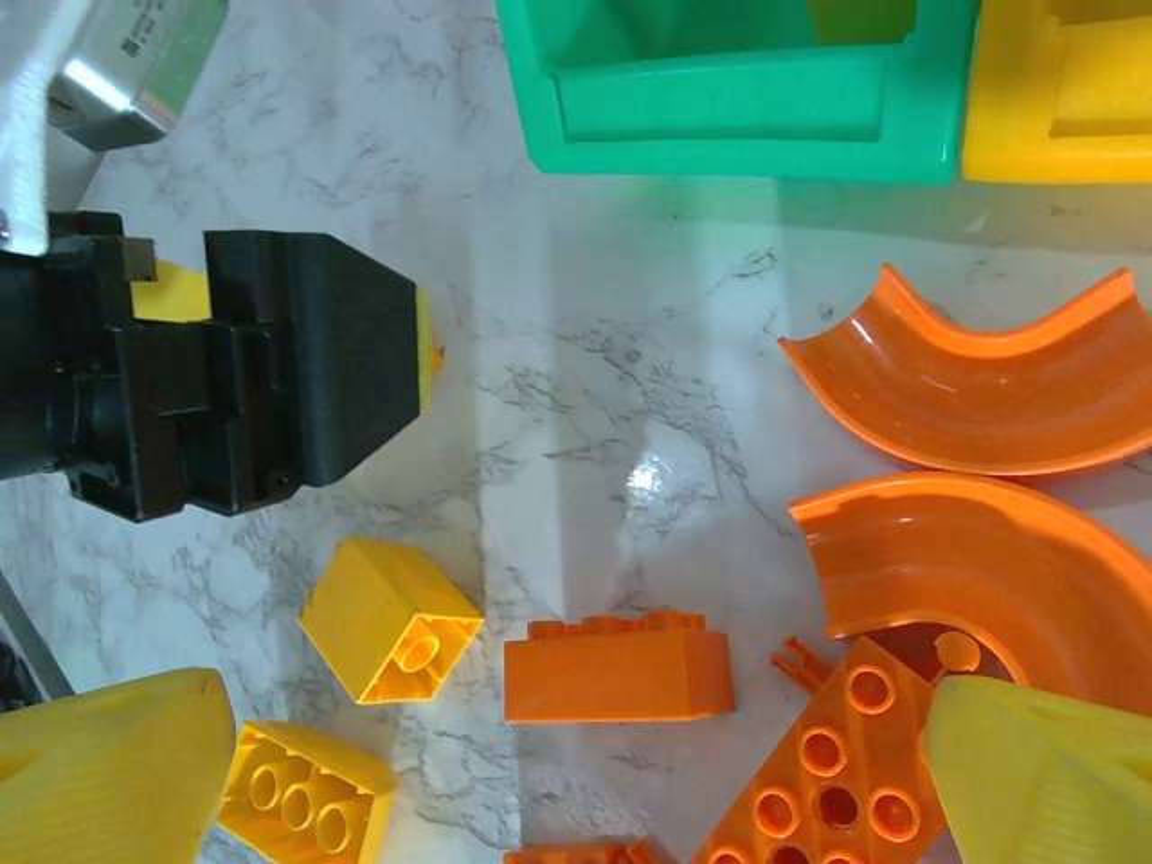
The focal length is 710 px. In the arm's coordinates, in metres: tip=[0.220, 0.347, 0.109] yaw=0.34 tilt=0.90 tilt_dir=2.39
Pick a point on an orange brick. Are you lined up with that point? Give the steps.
Orange brick: at (618, 670)
Spot straight below the gripper: (778, 703)
Offset right in the image ≈ -0.026 m
Offset up in the image ≈ 0.006 m
Image right, in the arm's axes = (cos(yaw), sin(yaw)) = (cos(0.34), sin(0.34)) = (0.943, 0.333)
Image up, in the arm's axes = (-sin(yaw), cos(yaw)) = (-0.333, 0.943)
Move = offset right * image right + offset up * image up = -0.026 * (0.943, 0.333) + 0.006 * (-0.333, 0.943) = (-0.027, -0.003) m
Goal = tip + move = (0.220, 0.347) + (-0.027, -0.003) = (0.193, 0.344) m
Length of the move = sqrt((-0.027)^2 + (-0.003)^2) = 0.027 m
Lined up (within 0.02 m)? 0.027 >= 0.02, so no
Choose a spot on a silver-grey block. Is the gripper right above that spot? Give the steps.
Silver-grey block: at (135, 63)
Spot straight below the gripper: (778, 703)
Offset right in the image ≈ -0.095 m
Offset up in the image ≈ 0.132 m
Image right, in the arm's axes = (cos(yaw), sin(yaw)) = (cos(0.34), sin(0.34)) = (0.943, 0.333)
Image up, in the arm's axes = (-sin(yaw), cos(yaw)) = (-0.333, 0.943)
Move = offset right * image right + offset up * image up = -0.095 * (0.943, 0.333) + 0.132 * (-0.333, 0.943) = (-0.134, 0.093) m
Goal = tip + move = (0.220, 0.347) + (-0.134, 0.093) = (0.086, 0.440) m
Length of the move = sqrt((-0.134)^2 + 0.093^2) = 0.163 m
Lined up (within 0.02 m)? 0.163 >= 0.02, so no
